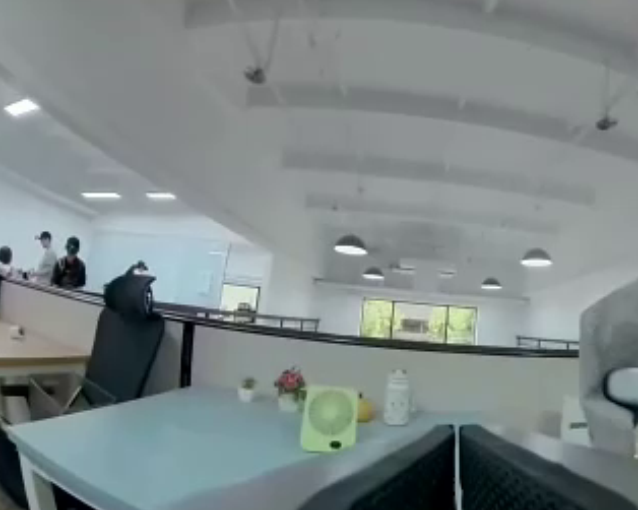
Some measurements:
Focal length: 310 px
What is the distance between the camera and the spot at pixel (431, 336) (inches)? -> 235.5 inches
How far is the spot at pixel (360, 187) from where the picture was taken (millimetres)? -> 5414 millimetres
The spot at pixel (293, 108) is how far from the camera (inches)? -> 159.4 inches
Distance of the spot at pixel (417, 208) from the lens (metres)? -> 5.711 metres
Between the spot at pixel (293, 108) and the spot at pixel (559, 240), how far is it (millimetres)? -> 5601 millimetres
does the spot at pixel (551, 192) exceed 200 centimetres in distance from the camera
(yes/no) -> yes
